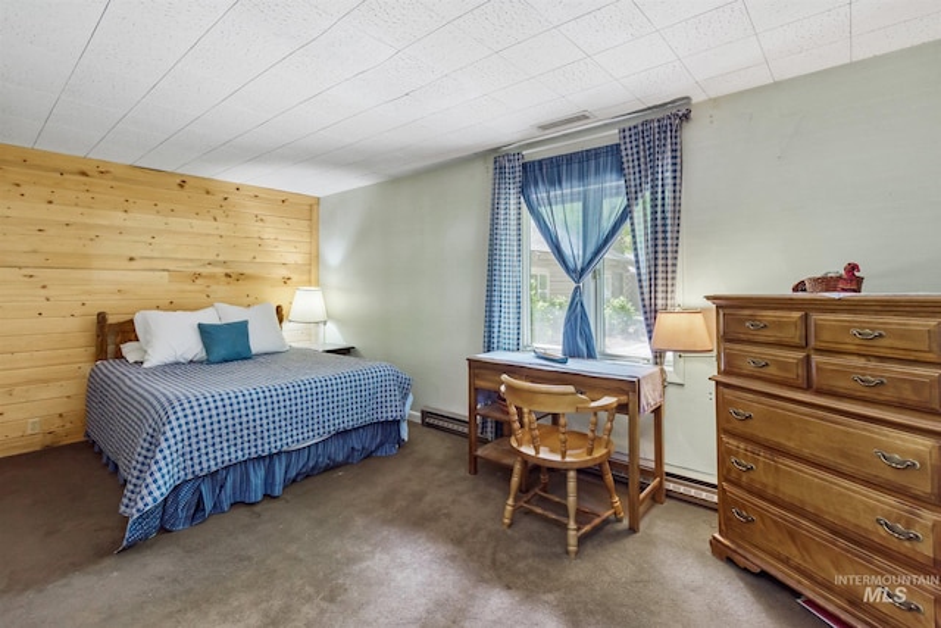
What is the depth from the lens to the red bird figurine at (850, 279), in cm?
174.8
